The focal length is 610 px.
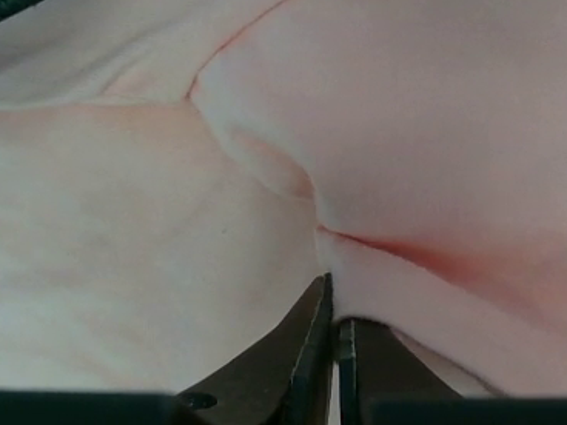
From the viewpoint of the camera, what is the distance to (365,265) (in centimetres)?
14.0

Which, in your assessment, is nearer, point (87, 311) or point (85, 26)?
point (85, 26)

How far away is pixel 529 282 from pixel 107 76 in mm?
113

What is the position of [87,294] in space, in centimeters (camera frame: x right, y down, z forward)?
(-5.7, 2.5, 18.7)

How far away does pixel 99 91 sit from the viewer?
0.158 metres

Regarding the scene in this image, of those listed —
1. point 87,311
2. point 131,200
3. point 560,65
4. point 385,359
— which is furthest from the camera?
point 87,311

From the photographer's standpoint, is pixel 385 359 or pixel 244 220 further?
pixel 244 220

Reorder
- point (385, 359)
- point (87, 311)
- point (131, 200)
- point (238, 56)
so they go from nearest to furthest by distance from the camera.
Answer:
point (385, 359), point (238, 56), point (131, 200), point (87, 311)

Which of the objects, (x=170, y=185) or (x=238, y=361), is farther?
(x=170, y=185)

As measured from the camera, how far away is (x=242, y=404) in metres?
0.076

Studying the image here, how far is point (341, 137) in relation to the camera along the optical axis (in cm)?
13.5

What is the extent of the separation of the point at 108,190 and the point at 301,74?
66mm

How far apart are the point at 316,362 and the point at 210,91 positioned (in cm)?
7.3

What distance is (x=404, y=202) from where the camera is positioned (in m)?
0.133

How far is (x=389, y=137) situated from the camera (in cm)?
13.1

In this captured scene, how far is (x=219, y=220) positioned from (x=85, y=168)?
4.1 centimetres

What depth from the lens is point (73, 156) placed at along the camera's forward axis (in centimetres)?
17.2

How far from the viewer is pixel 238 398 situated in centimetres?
7.9

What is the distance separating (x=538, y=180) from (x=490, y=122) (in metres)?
0.016

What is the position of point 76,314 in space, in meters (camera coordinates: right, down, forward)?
(-0.062, 0.031, 0.191)

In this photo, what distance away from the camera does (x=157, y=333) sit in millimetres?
181

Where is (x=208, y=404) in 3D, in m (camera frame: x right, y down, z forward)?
(-0.009, 0.024, 0.076)

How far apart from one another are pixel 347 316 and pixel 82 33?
0.095 m
